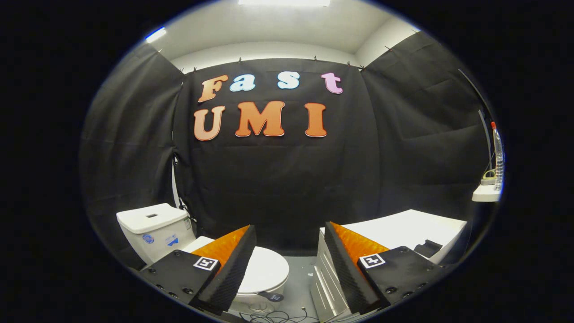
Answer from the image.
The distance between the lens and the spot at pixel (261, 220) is 46.0 in.
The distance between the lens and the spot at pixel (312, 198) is 45.7 in.
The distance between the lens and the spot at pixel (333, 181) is 46.0 in.
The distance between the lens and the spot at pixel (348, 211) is 47.1 in.
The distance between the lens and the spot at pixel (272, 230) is 46.5 in.
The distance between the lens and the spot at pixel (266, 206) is 45.4 in.
